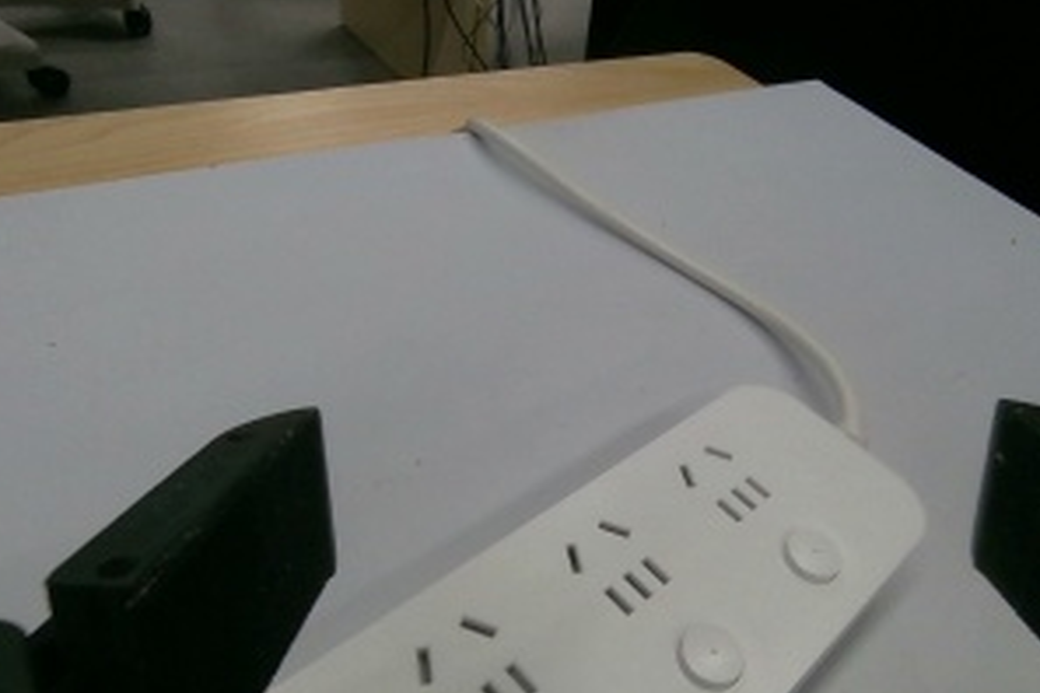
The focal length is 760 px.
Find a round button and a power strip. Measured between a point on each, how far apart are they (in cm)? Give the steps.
Round button: at (712, 656), depth ≈ 16.3 cm
Power strip: at (576, 677), depth ≈ 15.5 cm
Gap in the image plane ≈ 2.9 cm
Depth gap = 16.3 − 15.5 = 0.8 cm
Total distance = √(gap in the image plane² + depth gap²) = √(2.9² + 0.8²) = 3.0 cm
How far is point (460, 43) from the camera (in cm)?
145.4
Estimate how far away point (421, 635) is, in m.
0.155
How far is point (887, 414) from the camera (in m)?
0.280
